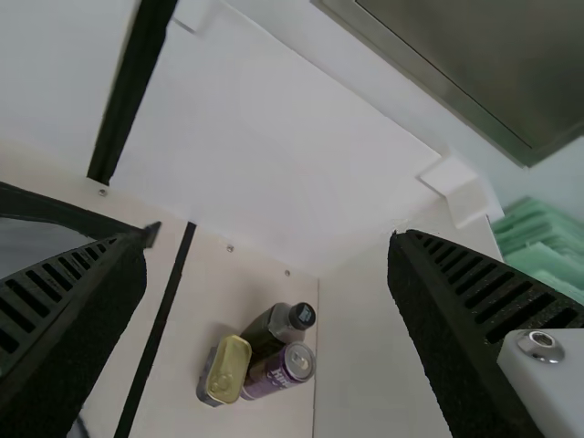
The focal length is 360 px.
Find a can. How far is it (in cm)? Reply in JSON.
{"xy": [290, 367], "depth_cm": 49.5}
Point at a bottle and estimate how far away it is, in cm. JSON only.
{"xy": [280, 326], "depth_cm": 54.9}
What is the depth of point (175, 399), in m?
0.529
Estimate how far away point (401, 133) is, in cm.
52.5
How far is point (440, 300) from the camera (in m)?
0.080
